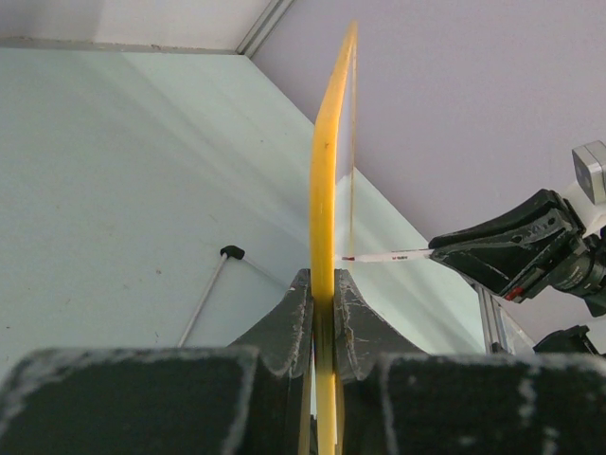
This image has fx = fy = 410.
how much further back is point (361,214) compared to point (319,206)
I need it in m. Around 0.597 m
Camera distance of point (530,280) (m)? Around 0.376 m
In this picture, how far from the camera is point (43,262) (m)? Around 0.290 m
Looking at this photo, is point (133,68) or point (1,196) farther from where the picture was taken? Point (133,68)
